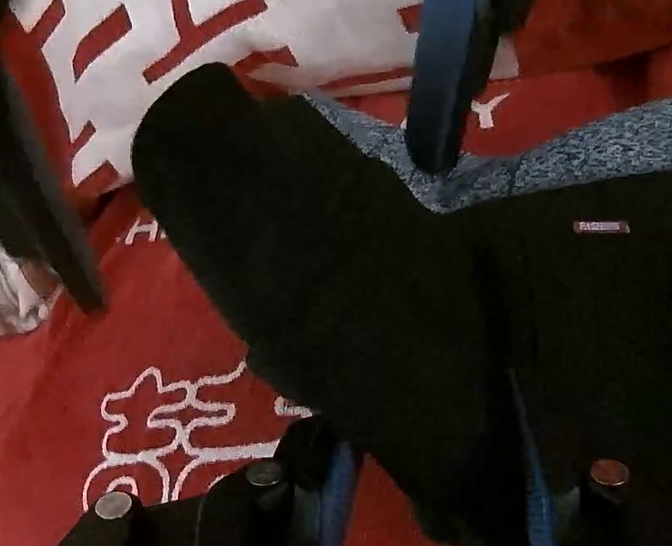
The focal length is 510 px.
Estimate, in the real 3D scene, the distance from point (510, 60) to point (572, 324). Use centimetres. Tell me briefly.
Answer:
15.7 centimetres
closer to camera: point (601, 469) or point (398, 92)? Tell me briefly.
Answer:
Closer: point (601, 469)
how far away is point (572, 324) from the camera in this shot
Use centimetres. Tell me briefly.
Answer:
Its depth is about 14.5 centimetres.
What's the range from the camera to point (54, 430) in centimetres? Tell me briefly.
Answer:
33.5 centimetres.
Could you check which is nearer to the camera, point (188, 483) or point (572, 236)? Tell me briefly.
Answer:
It's point (572, 236).
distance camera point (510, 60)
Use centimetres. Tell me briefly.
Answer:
Looks like 23.7 centimetres.
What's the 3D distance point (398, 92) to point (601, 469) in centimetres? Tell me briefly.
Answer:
roughly 23.4 centimetres
